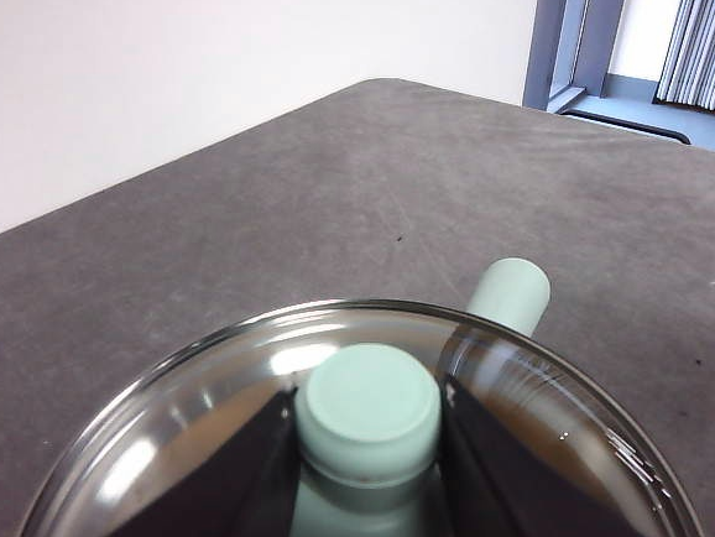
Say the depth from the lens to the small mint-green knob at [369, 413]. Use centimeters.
10.9 cm.
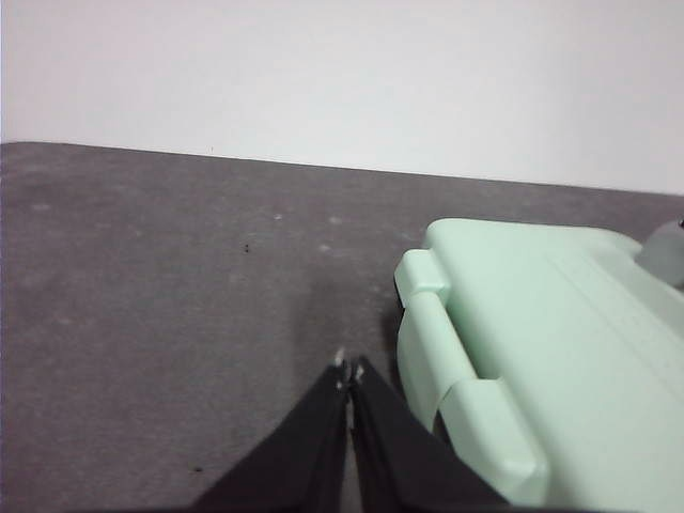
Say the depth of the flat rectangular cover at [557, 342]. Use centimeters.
23.4 cm.
